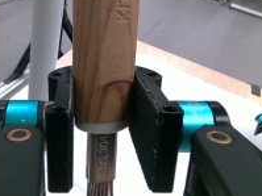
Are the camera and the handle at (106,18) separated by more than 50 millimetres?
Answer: yes
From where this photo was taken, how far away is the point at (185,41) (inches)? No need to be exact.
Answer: roughly 88 inches
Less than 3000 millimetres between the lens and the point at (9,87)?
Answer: yes
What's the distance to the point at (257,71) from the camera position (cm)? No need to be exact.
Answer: roughly 214 centimetres
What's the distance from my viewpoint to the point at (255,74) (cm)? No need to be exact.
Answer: roughly 211 centimetres
